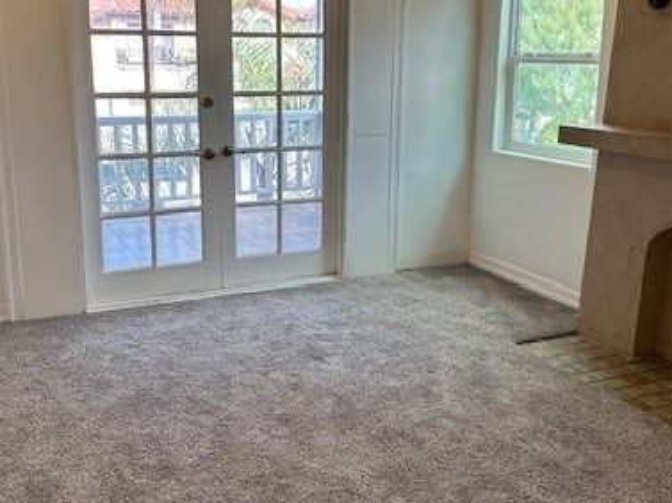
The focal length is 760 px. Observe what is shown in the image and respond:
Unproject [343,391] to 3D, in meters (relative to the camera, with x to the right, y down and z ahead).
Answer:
(0.03, 0.60, 3.29)

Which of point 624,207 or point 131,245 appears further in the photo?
point 131,245

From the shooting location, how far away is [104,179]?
4167mm

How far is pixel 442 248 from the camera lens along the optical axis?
5.18 metres

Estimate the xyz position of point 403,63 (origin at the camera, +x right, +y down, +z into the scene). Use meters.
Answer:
(0.42, -1.18, 4.69)

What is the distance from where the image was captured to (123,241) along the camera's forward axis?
432 centimetres

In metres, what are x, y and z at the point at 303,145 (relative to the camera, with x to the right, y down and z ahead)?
(-0.20, -0.66, 4.65)

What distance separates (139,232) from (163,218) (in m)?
0.15

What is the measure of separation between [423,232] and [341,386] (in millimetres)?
1965

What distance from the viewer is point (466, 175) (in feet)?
16.8

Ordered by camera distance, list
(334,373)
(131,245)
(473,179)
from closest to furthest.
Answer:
(334,373) < (131,245) < (473,179)

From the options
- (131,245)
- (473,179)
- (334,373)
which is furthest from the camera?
(473,179)

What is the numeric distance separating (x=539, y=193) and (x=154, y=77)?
235 cm

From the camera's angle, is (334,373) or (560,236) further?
(560,236)

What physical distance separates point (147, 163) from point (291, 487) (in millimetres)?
2290

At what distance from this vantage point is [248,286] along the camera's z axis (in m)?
4.67

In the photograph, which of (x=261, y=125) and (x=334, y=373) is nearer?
(x=334, y=373)

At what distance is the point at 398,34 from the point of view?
182 inches

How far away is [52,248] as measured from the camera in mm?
4066

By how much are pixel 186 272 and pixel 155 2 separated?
1.55m

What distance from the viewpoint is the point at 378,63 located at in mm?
4614

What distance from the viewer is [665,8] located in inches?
131

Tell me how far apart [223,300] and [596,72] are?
8.05 ft
